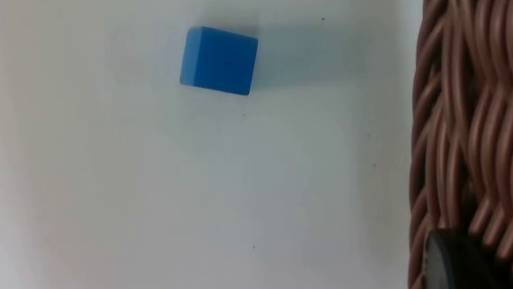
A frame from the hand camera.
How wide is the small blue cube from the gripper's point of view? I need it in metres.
0.036 metres
